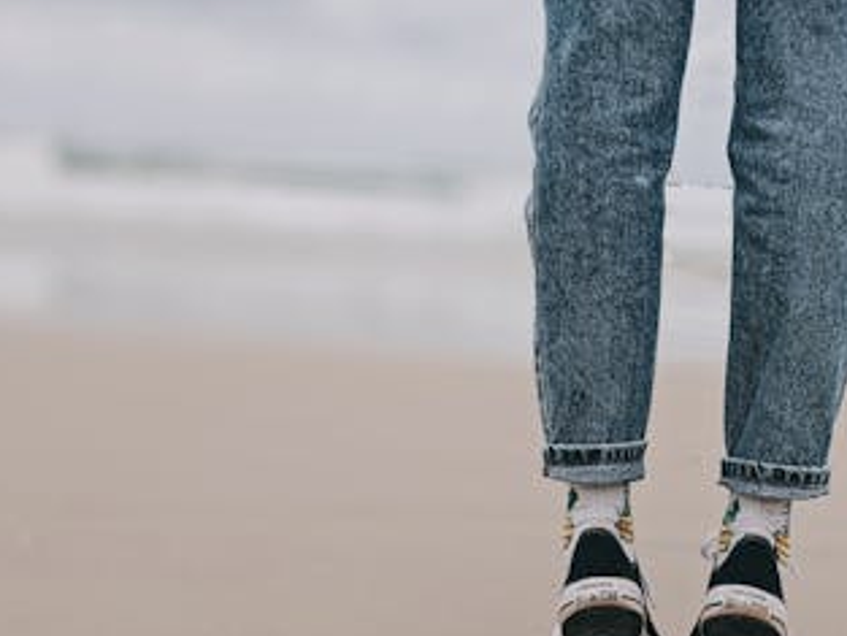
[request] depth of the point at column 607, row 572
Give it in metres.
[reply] Approximately 3.260 metres.
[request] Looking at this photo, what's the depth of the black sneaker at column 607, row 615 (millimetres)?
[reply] Approximately 3227 millimetres.
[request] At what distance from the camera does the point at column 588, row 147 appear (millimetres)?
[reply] Approximately 3219 millimetres.
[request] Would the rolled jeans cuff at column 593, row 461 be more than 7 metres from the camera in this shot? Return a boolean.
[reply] False
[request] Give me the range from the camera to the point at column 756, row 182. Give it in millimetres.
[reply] Approximately 3251 millimetres.
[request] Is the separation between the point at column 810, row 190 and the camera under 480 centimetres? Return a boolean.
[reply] True
